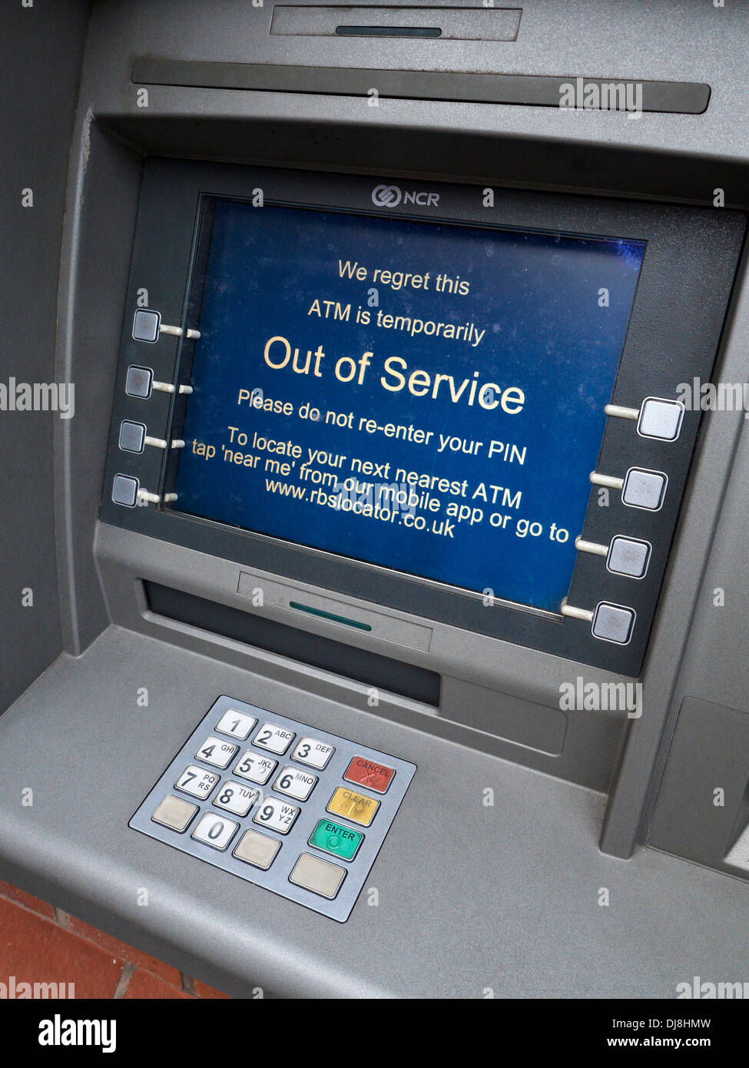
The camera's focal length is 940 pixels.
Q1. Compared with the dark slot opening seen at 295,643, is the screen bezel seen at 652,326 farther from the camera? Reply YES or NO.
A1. NO

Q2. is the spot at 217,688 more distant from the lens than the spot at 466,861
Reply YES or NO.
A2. YES

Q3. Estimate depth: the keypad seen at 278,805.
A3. Approximately 585mm

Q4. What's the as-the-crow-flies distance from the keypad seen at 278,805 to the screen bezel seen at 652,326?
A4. Approximately 363mm

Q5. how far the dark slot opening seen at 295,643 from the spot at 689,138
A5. Approximately 396mm

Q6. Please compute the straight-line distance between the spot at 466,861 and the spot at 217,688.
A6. Approximately 215mm

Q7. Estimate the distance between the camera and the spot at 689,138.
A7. Approximately 478mm

